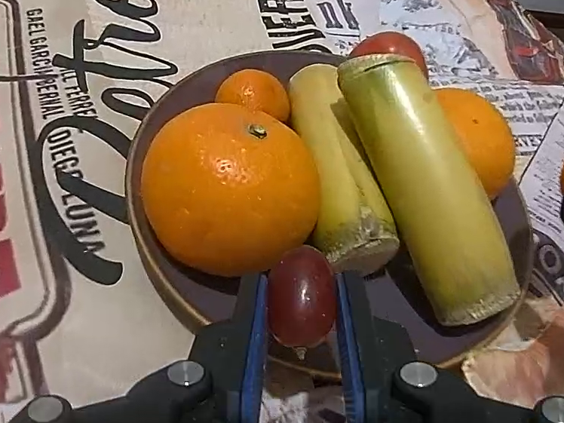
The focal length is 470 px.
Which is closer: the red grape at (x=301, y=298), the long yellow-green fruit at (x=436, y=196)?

red grape

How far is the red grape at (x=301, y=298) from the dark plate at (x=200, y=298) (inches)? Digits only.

2.2

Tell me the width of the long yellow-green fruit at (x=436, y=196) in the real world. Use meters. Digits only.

0.036

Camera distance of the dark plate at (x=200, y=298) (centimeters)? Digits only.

15.7

